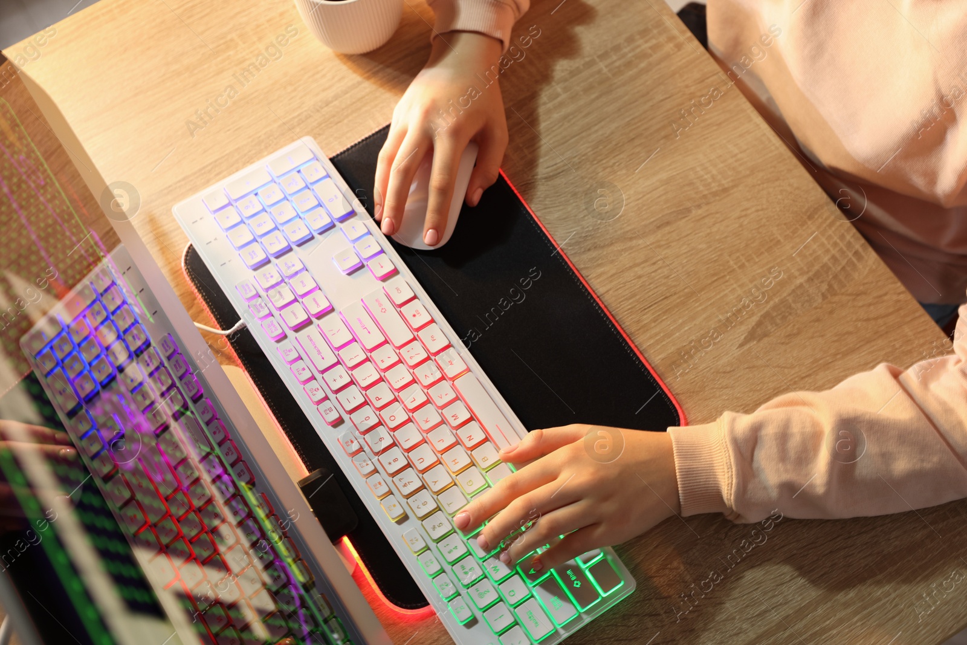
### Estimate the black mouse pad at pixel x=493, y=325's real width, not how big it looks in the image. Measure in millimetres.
About 384 millimeters

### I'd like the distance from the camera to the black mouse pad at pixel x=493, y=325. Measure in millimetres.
About 672 millimeters

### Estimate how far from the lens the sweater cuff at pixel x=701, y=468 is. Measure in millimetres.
About 630 millimeters

